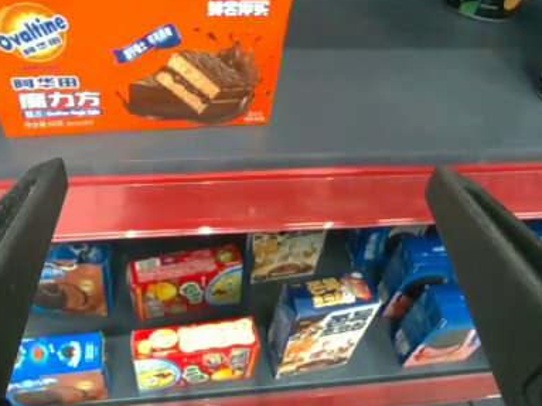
Q: Looking at this photo, what's the depth of pixel (321, 186) (m)?
A: 0.296
Q: At what distance from the camera does pixel (306, 122) appear (m)?
A: 0.323
Q: Which is closest to the camera between pixel (463, 37) and pixel (40, 123)?
A: pixel (40, 123)
Q: What's the camera's distance to pixel (220, 190) (m)?
A: 0.278
Q: I want to know how far pixel (50, 111) is from the camera. I need it in m.
A: 0.259
Q: How far into the scene is pixel (204, 273), counting from the camera (m)?
A: 0.590
Q: What is the true 3D distance from pixel (50, 111) to pixel (306, 122) (m)?
A: 0.164
Q: How far is pixel (220, 190) located from pixel (463, 37) (m)?
A: 0.304
